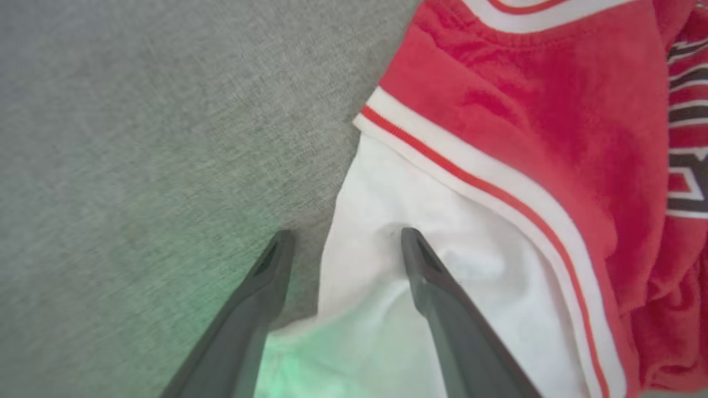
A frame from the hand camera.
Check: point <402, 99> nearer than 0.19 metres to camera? Yes
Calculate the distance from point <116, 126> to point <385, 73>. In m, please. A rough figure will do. 0.12 metres
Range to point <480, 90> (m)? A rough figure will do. 0.11 metres
